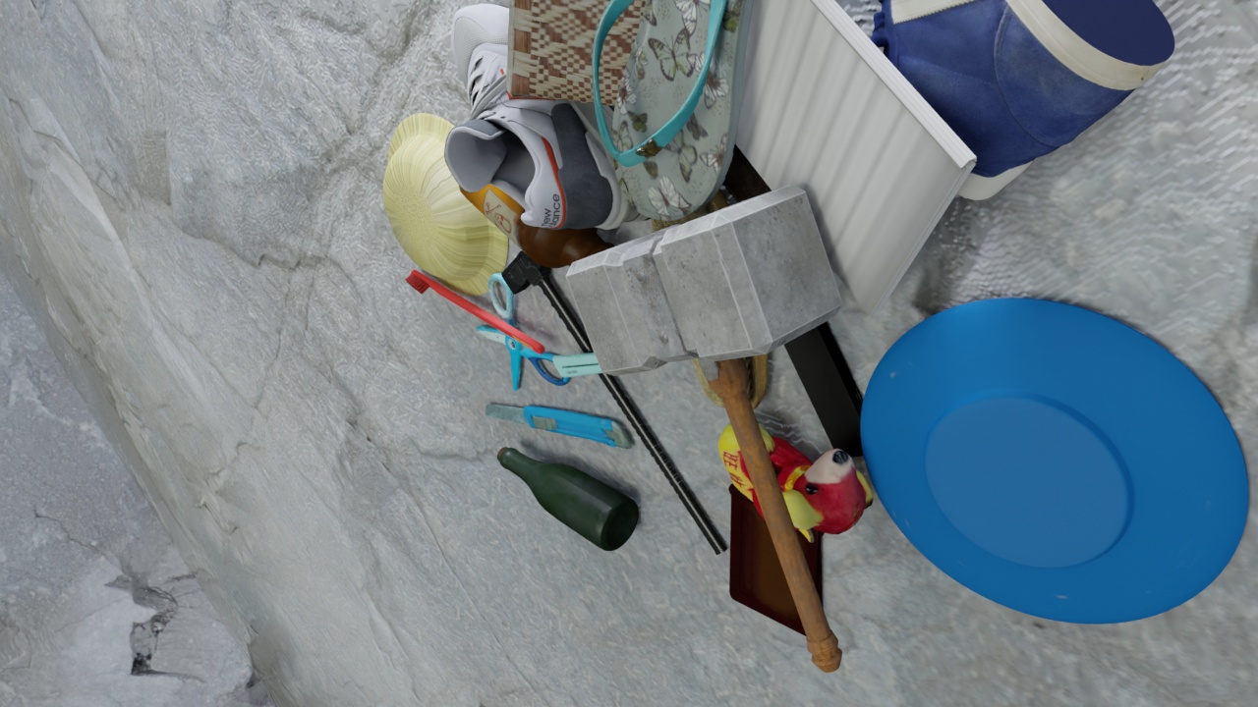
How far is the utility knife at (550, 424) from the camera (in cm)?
90.5
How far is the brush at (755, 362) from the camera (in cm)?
66.4
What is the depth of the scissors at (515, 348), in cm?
88.4
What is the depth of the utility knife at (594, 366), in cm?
76.8
